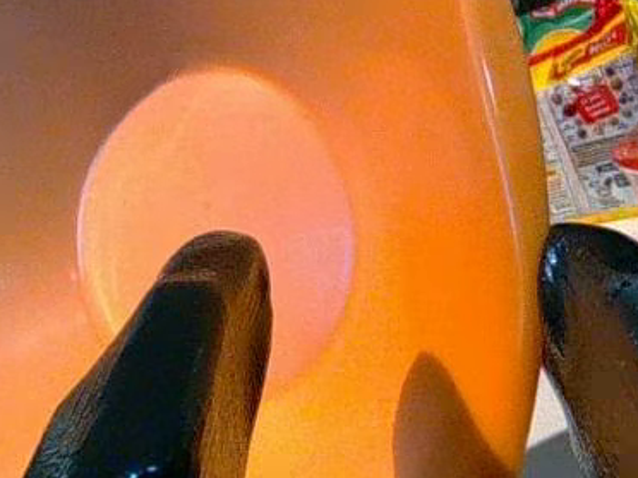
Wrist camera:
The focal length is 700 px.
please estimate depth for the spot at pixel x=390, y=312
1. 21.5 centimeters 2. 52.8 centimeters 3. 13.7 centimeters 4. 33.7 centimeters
3.
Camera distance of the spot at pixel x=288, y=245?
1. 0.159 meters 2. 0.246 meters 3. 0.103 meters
1.
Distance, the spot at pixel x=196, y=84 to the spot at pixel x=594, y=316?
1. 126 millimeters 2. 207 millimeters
1.
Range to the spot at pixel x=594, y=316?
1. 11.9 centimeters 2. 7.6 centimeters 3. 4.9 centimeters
2.
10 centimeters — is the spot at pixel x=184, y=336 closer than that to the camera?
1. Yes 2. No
1.
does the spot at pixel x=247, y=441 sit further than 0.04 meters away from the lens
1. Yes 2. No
1.
